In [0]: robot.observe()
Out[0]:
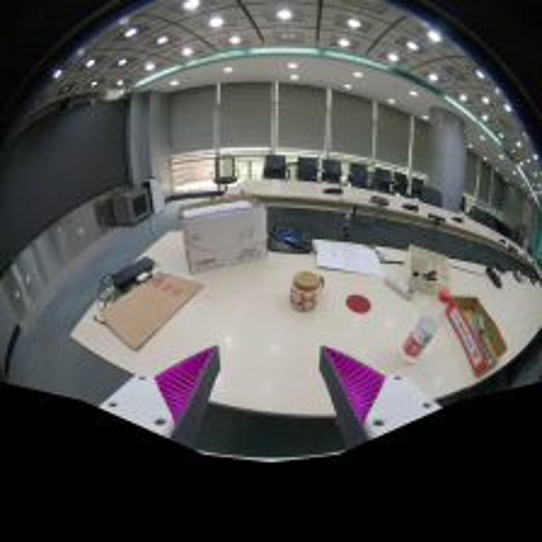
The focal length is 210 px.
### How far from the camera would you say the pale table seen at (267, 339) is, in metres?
0.531

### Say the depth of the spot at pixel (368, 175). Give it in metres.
4.493

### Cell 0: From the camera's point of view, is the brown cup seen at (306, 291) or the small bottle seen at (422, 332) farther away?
brown cup

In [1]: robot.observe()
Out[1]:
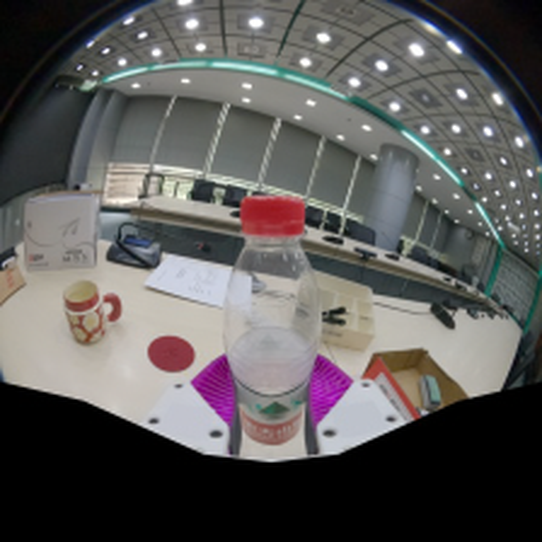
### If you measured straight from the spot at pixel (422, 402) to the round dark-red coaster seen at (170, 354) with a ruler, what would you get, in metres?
0.552

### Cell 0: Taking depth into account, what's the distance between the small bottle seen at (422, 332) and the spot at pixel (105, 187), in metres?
4.377

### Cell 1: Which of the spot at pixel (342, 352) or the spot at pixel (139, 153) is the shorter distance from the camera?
spot at pixel (342, 352)

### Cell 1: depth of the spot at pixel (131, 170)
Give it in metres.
3.639

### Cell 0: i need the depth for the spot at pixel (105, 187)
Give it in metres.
2.653

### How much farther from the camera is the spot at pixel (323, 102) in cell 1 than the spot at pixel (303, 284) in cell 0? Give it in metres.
2.154

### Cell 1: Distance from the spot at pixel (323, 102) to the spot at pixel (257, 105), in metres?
1.631

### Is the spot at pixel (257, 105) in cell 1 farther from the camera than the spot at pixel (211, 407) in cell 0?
yep

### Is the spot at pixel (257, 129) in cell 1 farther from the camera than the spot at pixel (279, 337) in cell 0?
yep

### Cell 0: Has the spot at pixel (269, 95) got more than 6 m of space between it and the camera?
nope

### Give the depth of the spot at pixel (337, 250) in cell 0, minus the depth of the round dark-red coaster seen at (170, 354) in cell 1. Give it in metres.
0.606

